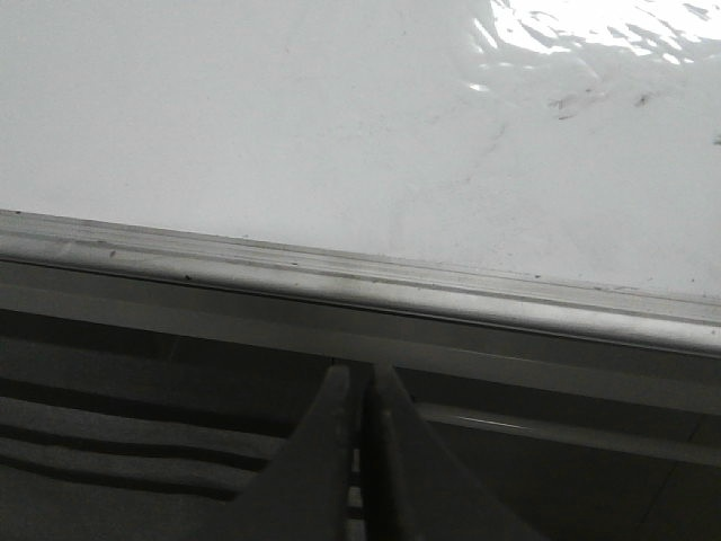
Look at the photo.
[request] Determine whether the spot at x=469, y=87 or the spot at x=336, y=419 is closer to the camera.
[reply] The spot at x=336, y=419
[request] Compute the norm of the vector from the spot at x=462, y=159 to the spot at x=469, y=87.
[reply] Approximately 3.1 cm
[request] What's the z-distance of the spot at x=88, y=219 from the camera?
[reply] Approximately 24.4 cm
